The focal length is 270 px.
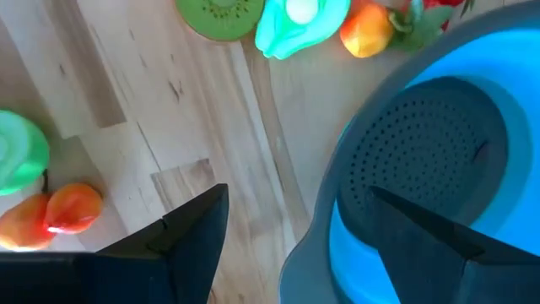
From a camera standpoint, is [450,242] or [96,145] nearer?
[450,242]

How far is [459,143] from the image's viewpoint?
0.682 feet

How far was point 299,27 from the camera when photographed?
15.9cm

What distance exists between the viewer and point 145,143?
188mm

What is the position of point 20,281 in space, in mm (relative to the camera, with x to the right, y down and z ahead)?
(-33, 17, 35)

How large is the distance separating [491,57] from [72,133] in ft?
0.84

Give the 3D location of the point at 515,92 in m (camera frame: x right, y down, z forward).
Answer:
(0.154, -0.039, 0.171)

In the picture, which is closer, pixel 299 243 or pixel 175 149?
pixel 299 243

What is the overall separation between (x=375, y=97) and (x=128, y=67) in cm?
15.1

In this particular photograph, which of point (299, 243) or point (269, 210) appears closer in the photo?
point (299, 243)

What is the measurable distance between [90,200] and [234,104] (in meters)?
0.12

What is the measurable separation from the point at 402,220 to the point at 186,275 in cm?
6.1

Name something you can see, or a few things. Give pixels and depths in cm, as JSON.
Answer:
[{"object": "smooth blue bowl", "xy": [472, 100], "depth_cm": 19.4}]

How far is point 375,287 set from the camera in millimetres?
180

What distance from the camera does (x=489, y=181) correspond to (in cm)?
21.6

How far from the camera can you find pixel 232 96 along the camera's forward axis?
0.19 meters

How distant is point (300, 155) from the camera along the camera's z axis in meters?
0.20

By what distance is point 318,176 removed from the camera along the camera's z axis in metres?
0.21
